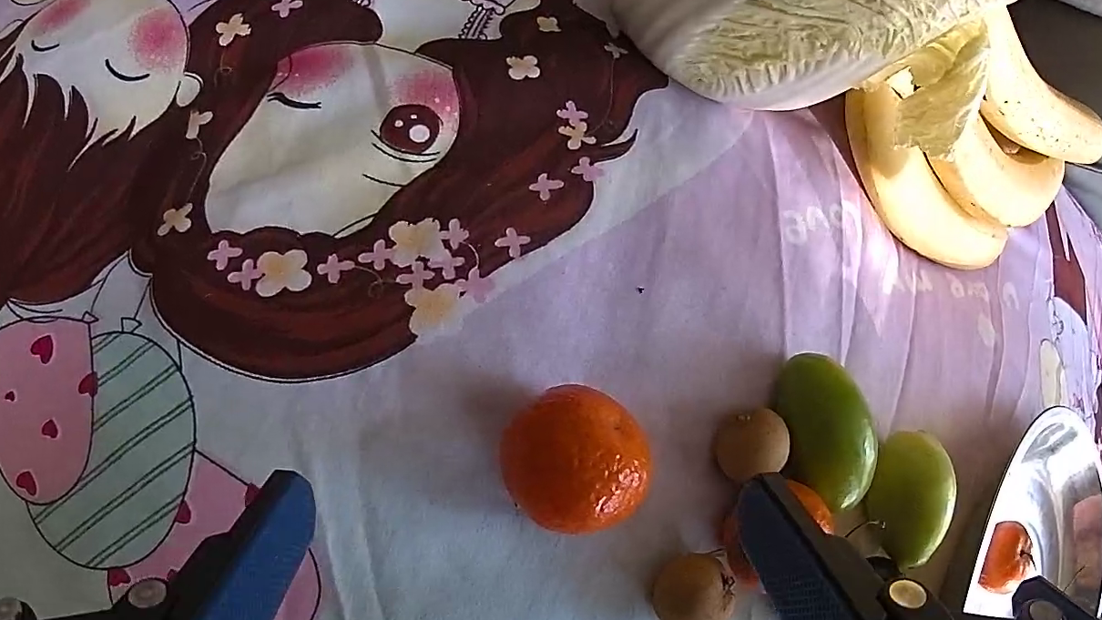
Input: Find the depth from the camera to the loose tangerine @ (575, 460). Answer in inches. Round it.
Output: The camera is 5 inches from the loose tangerine @ (575, 460).
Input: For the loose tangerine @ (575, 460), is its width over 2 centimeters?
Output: yes
